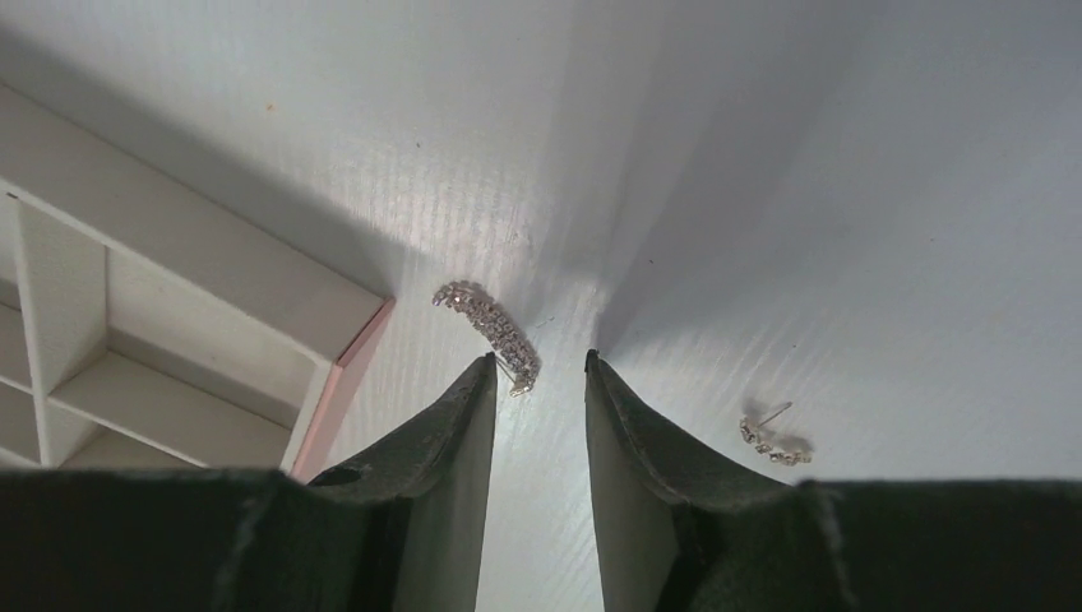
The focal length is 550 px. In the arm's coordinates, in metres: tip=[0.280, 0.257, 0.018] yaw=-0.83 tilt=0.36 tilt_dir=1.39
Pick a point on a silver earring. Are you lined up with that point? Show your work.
Silver earring: pixel (459, 293)
Spot straight below the gripper: (544, 354)
Gap right in the picture ≈ -0.023 m
Gap up in the picture ≈ 0.017 m
Picture right, in the arm's axes = (cos(yaw), sin(yaw)) = (cos(-0.83), sin(-0.83)) = (0.675, -0.738)
Picture up, in the arm's axes = (-sin(yaw), cos(yaw)) = (0.738, 0.675)
Move = gap right × picture right + gap up × picture up = -0.023 × (0.675, -0.738) + 0.017 × (0.738, 0.675) = (-0.003, 0.028) m
New position = tip + move = (0.280, 0.257) + (-0.003, 0.028) = (0.277, 0.285) m
Length of the move = √((-0.003)² + 0.028²) = 0.028 m
Lined up (within 0.02 m)? 0.028 ≥ 0.02, so no
